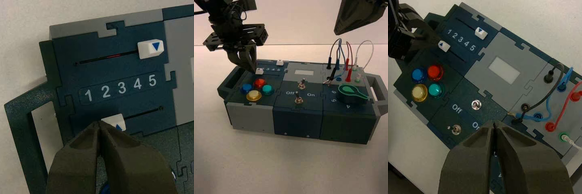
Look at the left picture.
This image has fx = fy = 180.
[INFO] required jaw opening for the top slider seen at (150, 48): 1.3 centimeters.
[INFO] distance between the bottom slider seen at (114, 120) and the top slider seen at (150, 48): 6.4 centimeters.
